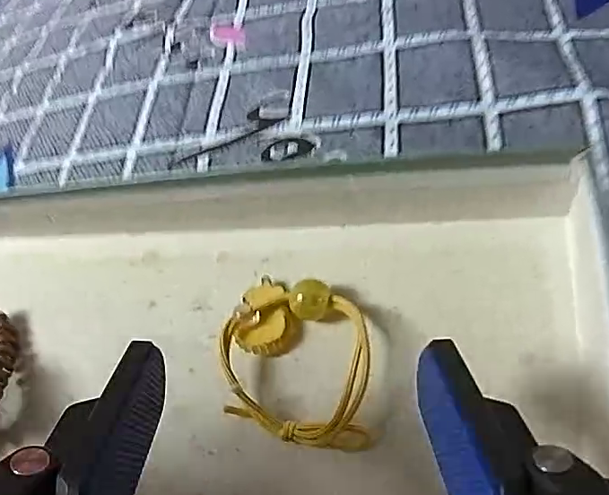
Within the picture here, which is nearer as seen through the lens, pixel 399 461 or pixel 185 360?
pixel 399 461

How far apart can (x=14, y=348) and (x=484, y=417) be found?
18.4 centimetres

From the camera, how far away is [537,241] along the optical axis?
16.8 centimetres

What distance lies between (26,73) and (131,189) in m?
0.194

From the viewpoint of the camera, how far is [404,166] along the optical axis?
0.526 feet

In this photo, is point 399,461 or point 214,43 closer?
point 399,461

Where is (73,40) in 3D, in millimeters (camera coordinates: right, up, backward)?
(-147, 130, -312)

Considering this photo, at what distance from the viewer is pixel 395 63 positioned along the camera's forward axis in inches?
8.83

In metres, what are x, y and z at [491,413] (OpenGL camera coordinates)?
(0.033, -0.030, -0.091)

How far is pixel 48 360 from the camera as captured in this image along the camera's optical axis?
195 mm

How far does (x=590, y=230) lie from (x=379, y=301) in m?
0.069

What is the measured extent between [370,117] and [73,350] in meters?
0.147

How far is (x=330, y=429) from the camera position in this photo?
0.153m

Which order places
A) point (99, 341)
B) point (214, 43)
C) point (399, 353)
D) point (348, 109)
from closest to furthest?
point (399, 353) < point (99, 341) < point (348, 109) < point (214, 43)

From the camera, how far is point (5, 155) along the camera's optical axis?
274mm

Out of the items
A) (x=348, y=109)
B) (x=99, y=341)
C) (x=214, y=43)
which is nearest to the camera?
(x=99, y=341)

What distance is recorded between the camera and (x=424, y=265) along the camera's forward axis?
0.175 metres

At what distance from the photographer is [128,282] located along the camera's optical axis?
0.202m

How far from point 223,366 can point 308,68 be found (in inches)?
5.44

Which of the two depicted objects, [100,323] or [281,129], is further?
[281,129]

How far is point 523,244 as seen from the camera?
6.65 inches

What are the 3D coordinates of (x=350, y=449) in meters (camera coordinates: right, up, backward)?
(0.013, -0.059, -0.152)

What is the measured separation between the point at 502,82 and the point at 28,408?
22.5 cm
